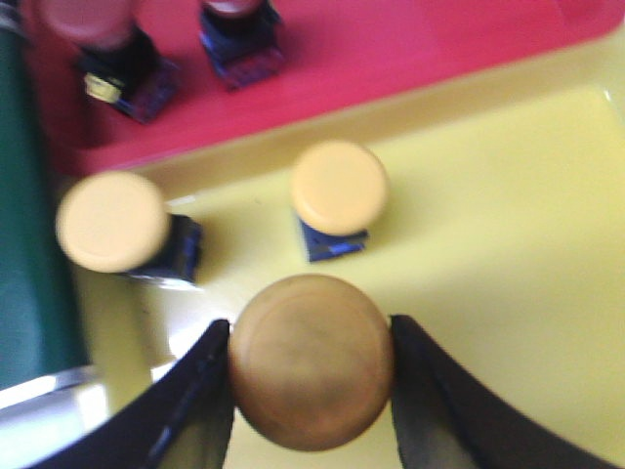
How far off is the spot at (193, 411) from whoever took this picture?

Estimated at 3.0 in.

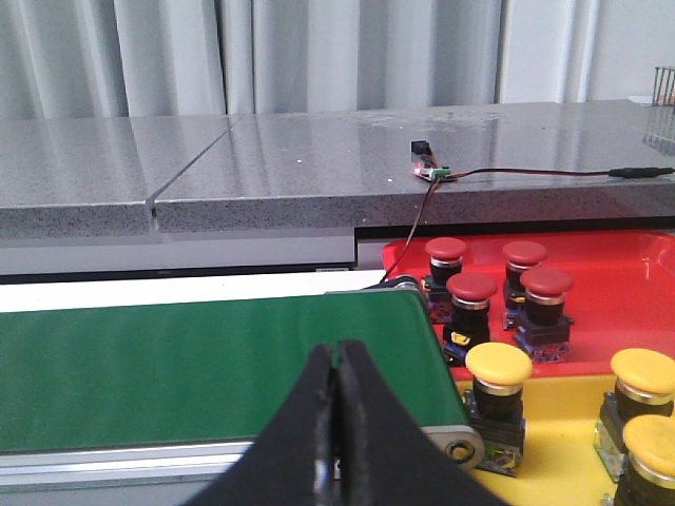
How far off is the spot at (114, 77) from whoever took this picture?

Estimated at 47.2 in.

